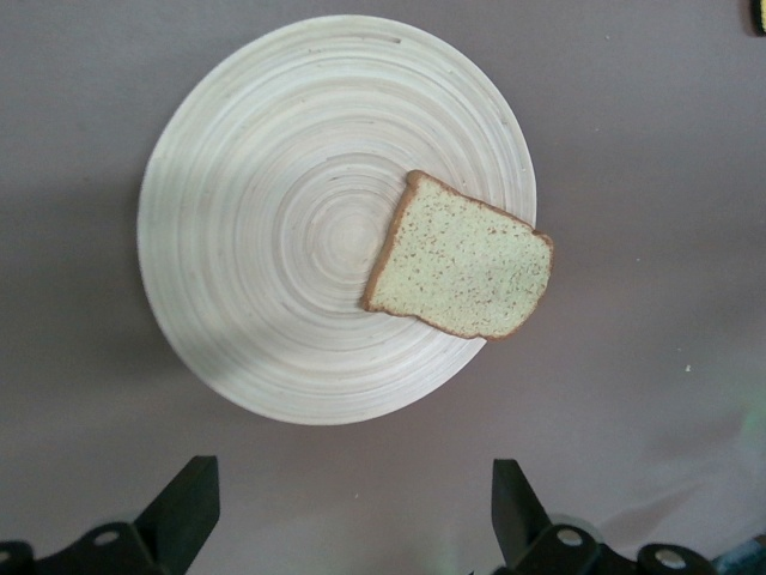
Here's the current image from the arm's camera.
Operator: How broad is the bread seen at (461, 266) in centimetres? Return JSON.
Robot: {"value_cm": 13.9}
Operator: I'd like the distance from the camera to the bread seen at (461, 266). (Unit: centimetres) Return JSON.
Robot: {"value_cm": 37.0}
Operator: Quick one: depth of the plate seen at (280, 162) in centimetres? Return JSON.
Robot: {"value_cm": 31.5}
